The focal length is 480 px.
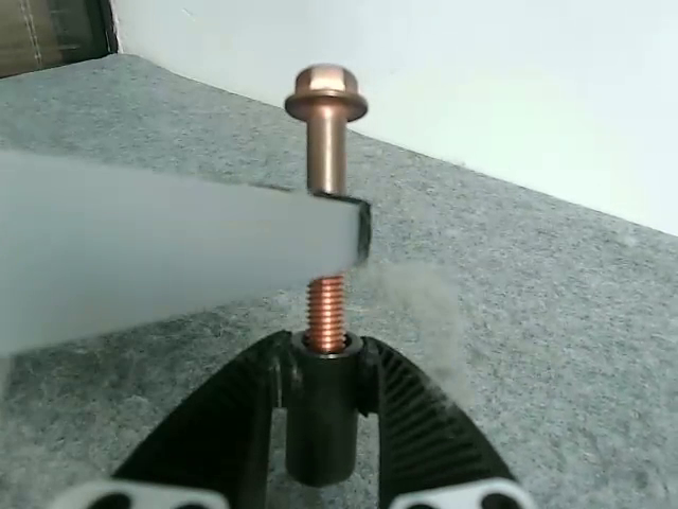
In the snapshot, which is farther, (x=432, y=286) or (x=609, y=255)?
(x=609, y=255)

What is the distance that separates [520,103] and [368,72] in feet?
0.497

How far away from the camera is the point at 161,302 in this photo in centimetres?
6.9

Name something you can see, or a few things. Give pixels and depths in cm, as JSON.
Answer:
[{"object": "black sleeve", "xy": [322, 414], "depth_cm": 11.1}]

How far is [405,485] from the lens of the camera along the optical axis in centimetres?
7.7

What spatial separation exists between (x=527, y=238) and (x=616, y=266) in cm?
6.4

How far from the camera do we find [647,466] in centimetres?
21.9

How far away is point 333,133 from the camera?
11.0 centimetres

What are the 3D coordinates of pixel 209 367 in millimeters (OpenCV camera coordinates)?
(-72, 57, 244)

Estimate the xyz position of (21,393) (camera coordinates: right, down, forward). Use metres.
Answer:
(-0.154, 0.065, 0.223)

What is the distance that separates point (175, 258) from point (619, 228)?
40.1cm

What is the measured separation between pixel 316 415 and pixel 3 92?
60.0cm

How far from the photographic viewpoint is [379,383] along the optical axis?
4.22 inches

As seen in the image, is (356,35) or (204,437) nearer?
(204,437)

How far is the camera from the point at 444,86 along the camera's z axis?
0.437 meters

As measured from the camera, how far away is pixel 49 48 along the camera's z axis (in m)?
0.602

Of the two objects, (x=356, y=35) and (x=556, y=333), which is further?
(x=356, y=35)

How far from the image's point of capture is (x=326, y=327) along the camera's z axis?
0.111 metres
